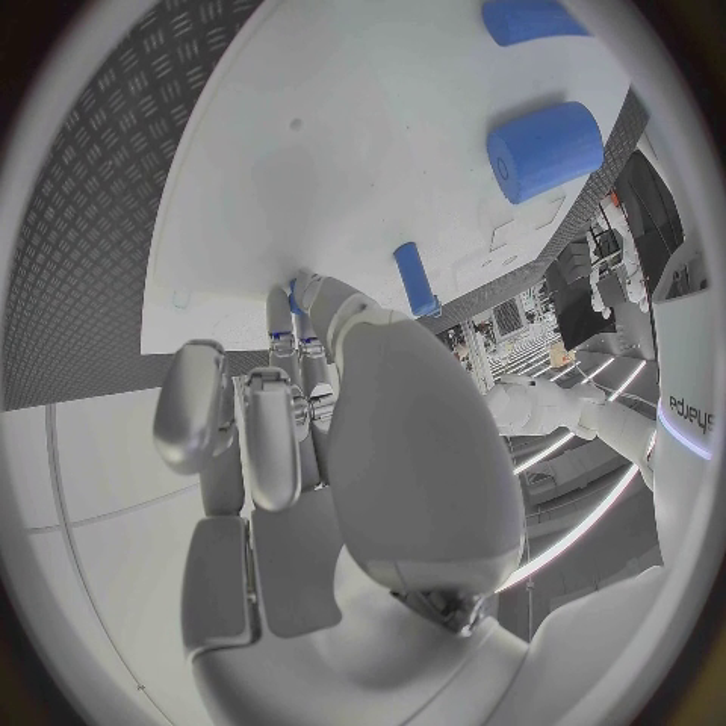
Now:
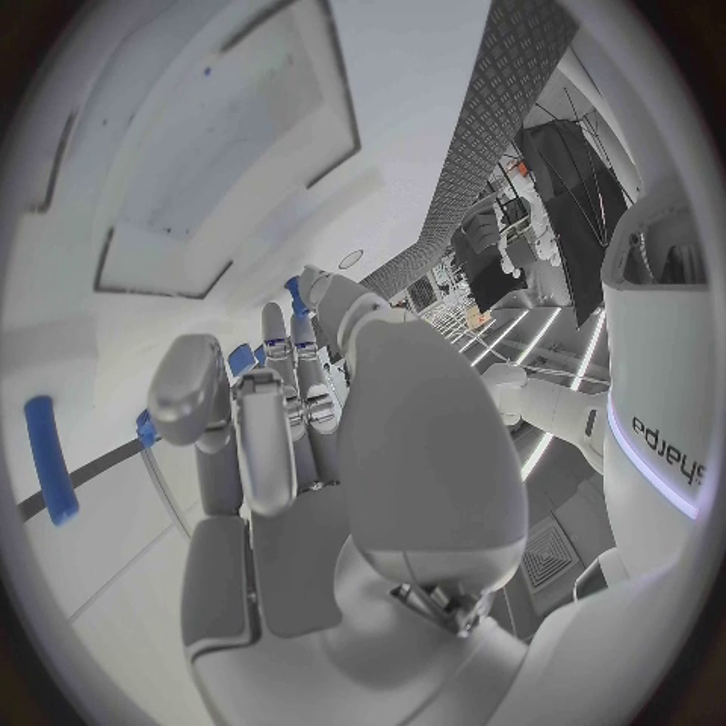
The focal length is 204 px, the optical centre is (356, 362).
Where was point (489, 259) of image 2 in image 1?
[579, 292]
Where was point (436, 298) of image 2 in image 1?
[521, 325]
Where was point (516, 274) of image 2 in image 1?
[606, 314]
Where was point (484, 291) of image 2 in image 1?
[573, 328]
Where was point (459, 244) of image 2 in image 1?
[551, 271]
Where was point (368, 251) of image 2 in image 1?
[517, 254]
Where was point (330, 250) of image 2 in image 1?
[509, 245]
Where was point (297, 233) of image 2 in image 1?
[511, 231]
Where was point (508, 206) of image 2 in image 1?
[601, 237]
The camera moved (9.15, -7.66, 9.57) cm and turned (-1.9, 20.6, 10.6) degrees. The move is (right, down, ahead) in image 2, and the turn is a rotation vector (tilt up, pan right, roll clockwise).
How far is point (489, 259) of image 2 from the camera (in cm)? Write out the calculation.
In image 1: (579, 292)
Lens distortion: too large to triangulate
Depth by eye ~ 242.0 cm
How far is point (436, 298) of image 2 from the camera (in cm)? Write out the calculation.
In image 1: (521, 325)
Lens distortion: too large to triangulate
Depth by eye ~ 226.8 cm
